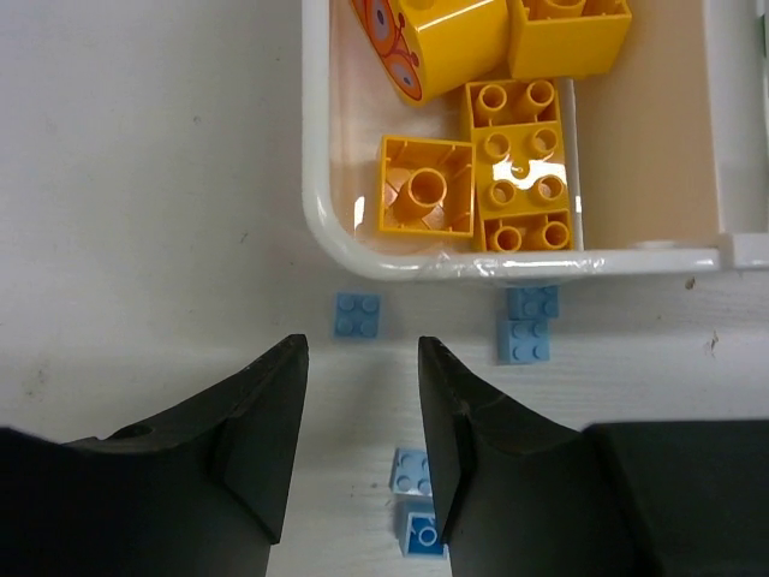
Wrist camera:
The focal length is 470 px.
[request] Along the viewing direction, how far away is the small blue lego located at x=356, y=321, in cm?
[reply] 16.5 cm or so.
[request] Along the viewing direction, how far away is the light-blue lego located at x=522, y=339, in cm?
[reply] 17.2 cm or so.
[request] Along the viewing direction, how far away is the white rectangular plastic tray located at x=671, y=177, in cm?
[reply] 13.2 cm or so.
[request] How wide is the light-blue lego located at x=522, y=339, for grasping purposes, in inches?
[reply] About 0.7 in, judging by the image.
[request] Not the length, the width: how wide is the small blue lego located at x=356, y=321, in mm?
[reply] Somewhere near 15 mm.
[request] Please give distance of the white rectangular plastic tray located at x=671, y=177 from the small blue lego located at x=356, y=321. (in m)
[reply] I get 0.106 m.
